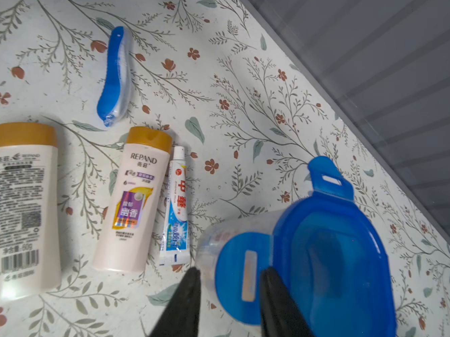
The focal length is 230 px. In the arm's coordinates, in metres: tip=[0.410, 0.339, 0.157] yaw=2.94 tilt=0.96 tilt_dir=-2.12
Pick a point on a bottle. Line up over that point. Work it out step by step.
Bottle: at (128, 225)
Going straight down, the gripper lands at: (167, 268)
Offset right in the image ≈ -0.040 m
Offset up in the image ≈ 0.030 m
Image right, in the arm's axes = (cos(yaw), sin(yaw)) = (cos(2.94), sin(2.94)) = (-0.980, 0.200)
Image up, in the arm's axes = (-sin(yaw), cos(yaw)) = (-0.200, -0.980)
Move = offset right × image right + offset up × image up = -0.040 × (-0.980, 0.200) + 0.030 × (-0.200, -0.980) = (0.033, -0.037) m
New position = tip + move = (0.410, 0.339) + (0.033, -0.037) = (0.443, 0.302) m
Distance to move = √(0.033² + (-0.037)²) = 0.050 m
Lined up to begin with (within 0.02 m)? 0.050 ≥ 0.02, so no
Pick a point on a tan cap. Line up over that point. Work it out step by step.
Tan cap: at (6, 134)
Going straight down, the gripper lands at: (167, 268)
Offset right in the image ≈ -0.135 m
Offset up in the image ≈ 0.085 m
Image right, in the arm's axes = (cos(yaw), sin(yaw)) = (cos(2.94), sin(2.94)) = (-0.980, 0.200)
Image up, in the arm's axes = (-sin(yaw), cos(yaw)) = (-0.200, -0.980)
Move = offset right × image right + offset up × image up = -0.135 × (-0.980, 0.200) + 0.085 × (-0.200, -0.980) = (0.115, -0.110) m
New position = tip + move = (0.410, 0.339) + (0.115, -0.110) = (0.525, 0.229) m
Distance to move = √(0.115² + (-0.110)²) = 0.159 m
Lined up to begin with (within 0.02 m)? 0.159 ≥ 0.02, so no
